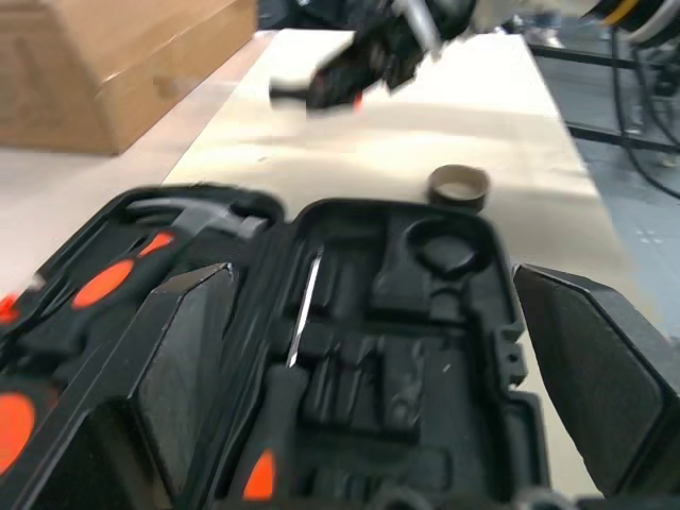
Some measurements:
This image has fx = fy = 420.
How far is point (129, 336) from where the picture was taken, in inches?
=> 2.6 inches
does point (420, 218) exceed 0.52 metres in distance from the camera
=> no
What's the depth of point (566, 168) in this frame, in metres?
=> 0.383 metres
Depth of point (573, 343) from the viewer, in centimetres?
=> 7.8 centimetres
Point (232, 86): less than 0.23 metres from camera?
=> no
